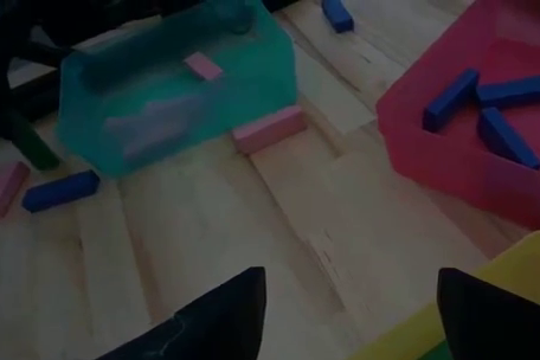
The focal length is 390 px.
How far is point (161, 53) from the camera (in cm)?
52.6
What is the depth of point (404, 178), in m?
0.350
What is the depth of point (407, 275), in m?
0.294
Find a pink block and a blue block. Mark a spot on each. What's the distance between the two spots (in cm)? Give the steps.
Pink block: pixel (284, 123), depth ~ 40.0 cm
Blue block: pixel (66, 190), depth ~ 40.7 cm
Difference across the image ~ 24.3 cm
Depth difference = 40.7 - 40.0 = 0.7 cm
Total distance = sqrt(difference across the image**2 + depth difference**2) = sqrt(24.3**2 + 0.7**2) = 24.3 cm
